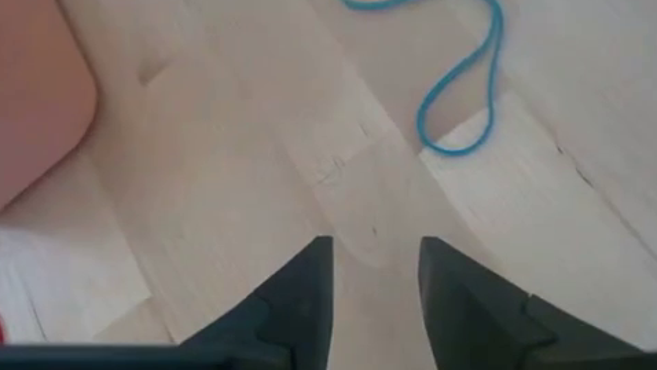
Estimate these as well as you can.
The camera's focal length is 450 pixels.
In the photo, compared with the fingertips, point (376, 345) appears lower.
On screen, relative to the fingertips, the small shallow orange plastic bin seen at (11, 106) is higher.
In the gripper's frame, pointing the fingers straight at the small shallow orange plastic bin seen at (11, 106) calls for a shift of 0.146 m to the left and 0.024 m up.
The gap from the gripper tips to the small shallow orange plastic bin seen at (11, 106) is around 0.174 m.
